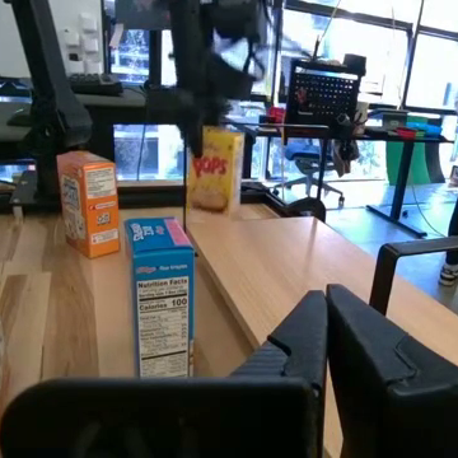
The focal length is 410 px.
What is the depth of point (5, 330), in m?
0.379
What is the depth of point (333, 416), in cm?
26.0
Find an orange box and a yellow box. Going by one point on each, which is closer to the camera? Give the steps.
Orange box: pixel (87, 178), depth: about 49.3 cm
Yellow box: pixel (214, 173), depth: about 59.4 cm
Compare the depths: 49.3 < 59.4
Closer to the camera: orange box
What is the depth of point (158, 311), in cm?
29.8
